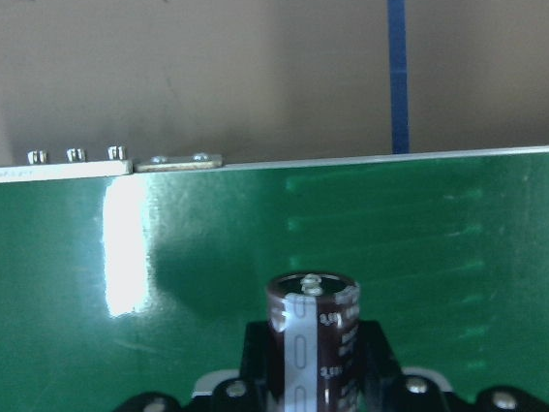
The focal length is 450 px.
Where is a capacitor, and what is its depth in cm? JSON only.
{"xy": [314, 307], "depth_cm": 13.3}
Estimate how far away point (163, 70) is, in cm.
23.1
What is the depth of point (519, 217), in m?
0.186
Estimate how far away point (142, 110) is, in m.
0.231
